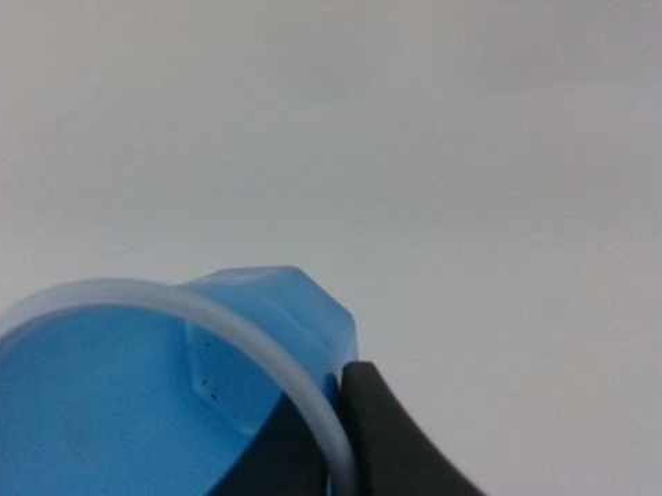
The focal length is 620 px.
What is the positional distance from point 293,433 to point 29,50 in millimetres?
288

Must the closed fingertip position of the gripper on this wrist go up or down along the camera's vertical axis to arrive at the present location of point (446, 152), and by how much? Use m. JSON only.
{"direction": "up", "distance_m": 0.077}

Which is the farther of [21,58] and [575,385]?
[21,58]

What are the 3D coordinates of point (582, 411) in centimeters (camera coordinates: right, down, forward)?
(11.0, 7.2, 28.2)

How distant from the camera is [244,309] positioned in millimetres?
265

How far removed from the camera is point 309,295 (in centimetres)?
28.5

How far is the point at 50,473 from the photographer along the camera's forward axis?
150mm

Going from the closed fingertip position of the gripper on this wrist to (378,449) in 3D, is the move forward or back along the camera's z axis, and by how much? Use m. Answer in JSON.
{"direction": "back", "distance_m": 0.034}

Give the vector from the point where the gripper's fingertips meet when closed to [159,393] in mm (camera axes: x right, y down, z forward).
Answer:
(-46, 7, 48)

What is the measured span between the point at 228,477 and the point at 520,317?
22.9cm

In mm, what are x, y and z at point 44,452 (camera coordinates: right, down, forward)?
(-71, 51, 151)

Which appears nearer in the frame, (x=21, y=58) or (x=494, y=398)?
(x=494, y=398)

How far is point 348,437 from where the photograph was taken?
0.332 ft

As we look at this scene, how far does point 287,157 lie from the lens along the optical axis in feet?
0.963

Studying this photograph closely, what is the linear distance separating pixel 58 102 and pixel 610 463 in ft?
0.998

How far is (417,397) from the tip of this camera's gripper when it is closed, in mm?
174

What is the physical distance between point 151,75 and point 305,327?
0.143m

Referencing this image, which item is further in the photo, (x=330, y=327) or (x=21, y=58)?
(x=21, y=58)

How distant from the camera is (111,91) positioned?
0.980 feet

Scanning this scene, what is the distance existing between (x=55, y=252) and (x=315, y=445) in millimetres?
248

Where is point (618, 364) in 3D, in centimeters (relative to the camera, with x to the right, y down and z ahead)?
(12.5, 5.1, 28.2)

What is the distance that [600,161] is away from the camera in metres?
0.287

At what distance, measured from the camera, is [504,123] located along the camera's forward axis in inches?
11.43

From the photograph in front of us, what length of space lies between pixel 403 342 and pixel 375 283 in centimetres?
3.0

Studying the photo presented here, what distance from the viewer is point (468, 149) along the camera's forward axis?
0.290m
